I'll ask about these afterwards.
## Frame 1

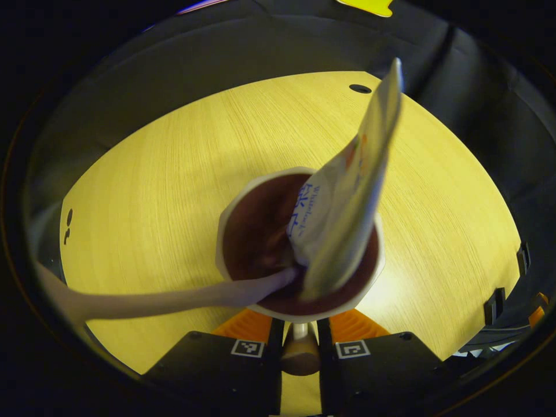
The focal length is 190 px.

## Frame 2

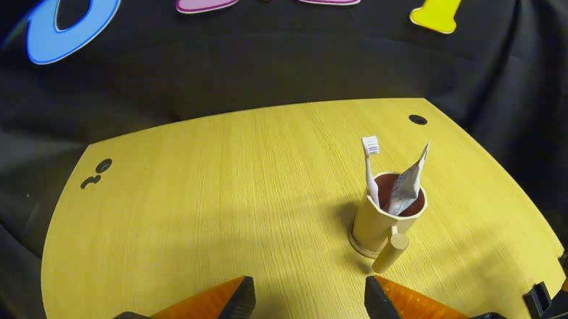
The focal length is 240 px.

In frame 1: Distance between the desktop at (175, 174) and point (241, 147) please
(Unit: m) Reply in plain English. Straight line: 0.114 m.
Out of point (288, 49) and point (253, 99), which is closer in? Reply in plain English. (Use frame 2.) Should be point (288, 49).
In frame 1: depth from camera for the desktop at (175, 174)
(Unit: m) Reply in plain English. I'd estimate 0.257 m.
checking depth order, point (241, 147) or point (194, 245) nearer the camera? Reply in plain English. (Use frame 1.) Point (194, 245) is closer.
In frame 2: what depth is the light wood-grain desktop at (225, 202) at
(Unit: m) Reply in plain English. It's about 0.377 m away.
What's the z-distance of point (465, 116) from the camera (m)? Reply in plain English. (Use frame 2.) The camera is 0.674 m from point (465, 116).
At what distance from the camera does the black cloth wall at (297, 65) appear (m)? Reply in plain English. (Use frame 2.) Estimated at 0.503 m.
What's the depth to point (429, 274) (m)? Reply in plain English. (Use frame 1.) Point (429, 274) sits about 0.160 m away.
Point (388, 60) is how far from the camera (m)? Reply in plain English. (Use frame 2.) Roughly 0.500 m.
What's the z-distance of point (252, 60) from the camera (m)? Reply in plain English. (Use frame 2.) About 0.471 m from the camera.
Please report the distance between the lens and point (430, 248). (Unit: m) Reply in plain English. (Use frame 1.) I'd say 0.173 m.
